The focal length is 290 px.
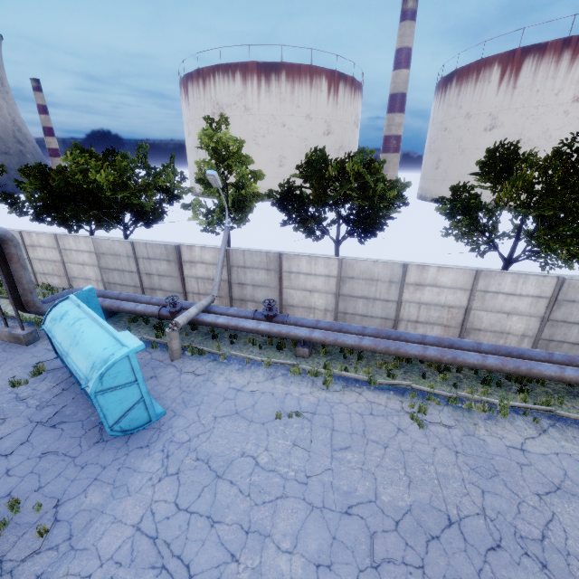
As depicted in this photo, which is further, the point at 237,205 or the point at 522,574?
the point at 237,205

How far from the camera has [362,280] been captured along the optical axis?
1370cm

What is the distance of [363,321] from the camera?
14.5 metres

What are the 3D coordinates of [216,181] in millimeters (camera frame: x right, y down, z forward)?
(-3323, -4933, 13211)

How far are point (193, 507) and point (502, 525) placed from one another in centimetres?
721

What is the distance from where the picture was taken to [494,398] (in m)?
10.4

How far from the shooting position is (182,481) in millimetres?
7492

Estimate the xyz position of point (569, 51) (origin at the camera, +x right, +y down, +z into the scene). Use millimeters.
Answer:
(51110, -43514, 52844)

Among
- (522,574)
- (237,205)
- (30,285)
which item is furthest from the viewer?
(237,205)

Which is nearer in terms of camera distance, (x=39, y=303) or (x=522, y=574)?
(x=522, y=574)

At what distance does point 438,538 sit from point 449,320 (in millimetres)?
8993

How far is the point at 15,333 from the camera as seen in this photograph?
511 inches

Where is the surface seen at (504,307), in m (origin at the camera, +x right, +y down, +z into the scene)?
(9.26, 0.76, 12.48)

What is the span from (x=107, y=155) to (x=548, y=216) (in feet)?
82.6

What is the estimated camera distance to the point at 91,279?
60.1 ft

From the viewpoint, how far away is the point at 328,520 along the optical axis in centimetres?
670

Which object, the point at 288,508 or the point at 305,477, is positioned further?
the point at 305,477

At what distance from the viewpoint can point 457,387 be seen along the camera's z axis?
35.5 feet

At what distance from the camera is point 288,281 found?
1473 centimetres

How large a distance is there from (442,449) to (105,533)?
29.0 feet

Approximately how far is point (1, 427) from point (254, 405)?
7.77m

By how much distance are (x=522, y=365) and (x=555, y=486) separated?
12.7 feet

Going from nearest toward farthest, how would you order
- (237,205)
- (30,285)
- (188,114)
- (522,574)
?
(522,574) < (30,285) < (237,205) < (188,114)
